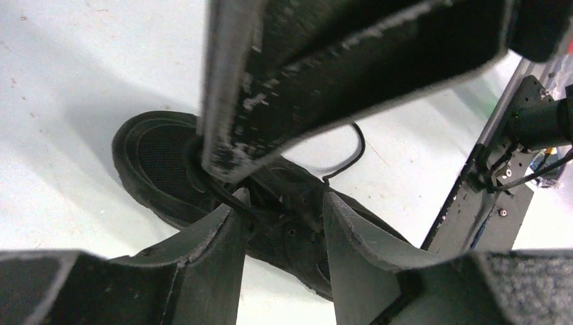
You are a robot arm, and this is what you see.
Prompt: does the shoe at (154, 135) fall within 200 millimetres of gripper tips
(Y/N)
Response: Y

